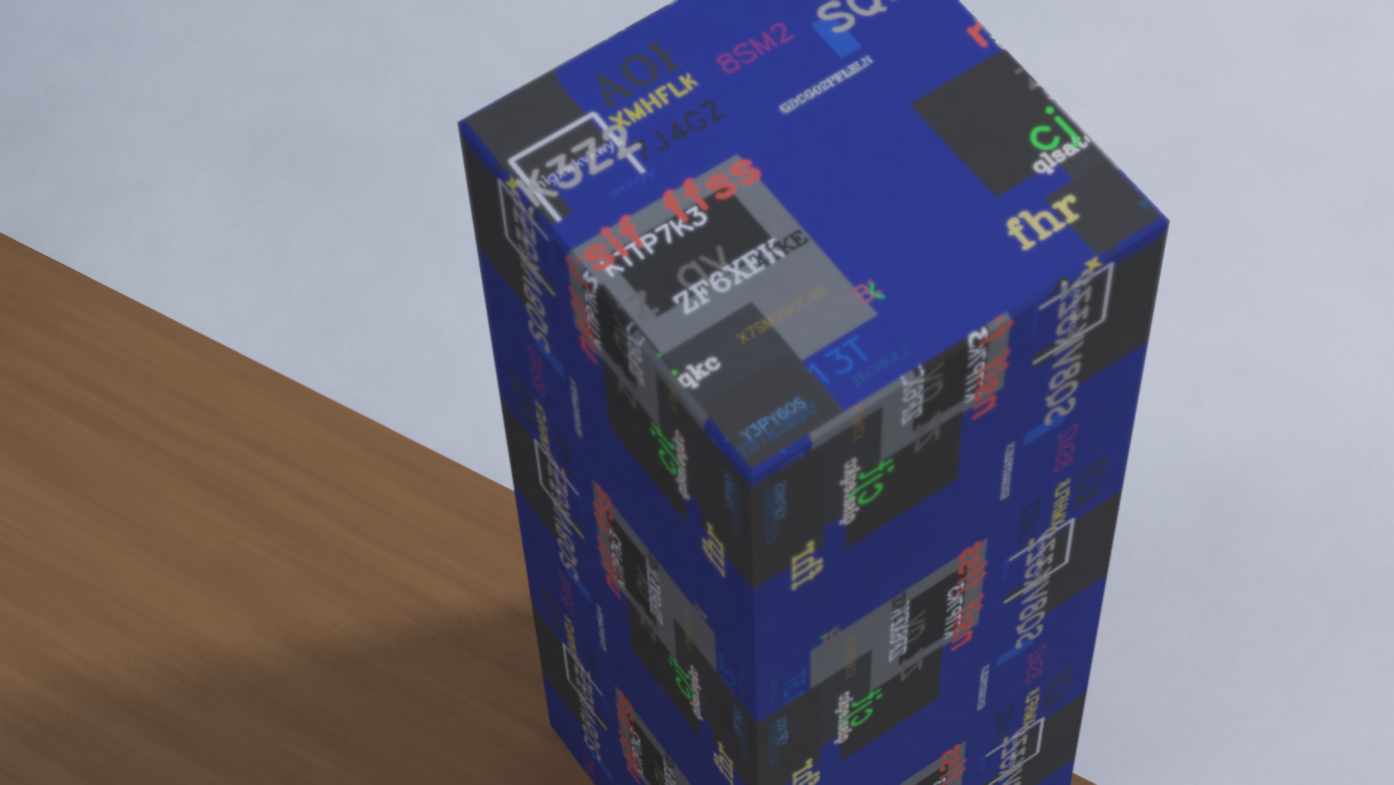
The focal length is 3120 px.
Operator: How far away from the viewer does the spot at <959, 643> sit?
Robot: 49.5 cm
Operator: Depth estimate for the spot at <205, 162>, please.
Robot: 68.0 cm
Operator: Distance of the spot at <722, 717> relative to the spot at <993, 435>?
Robot: 7.2 cm
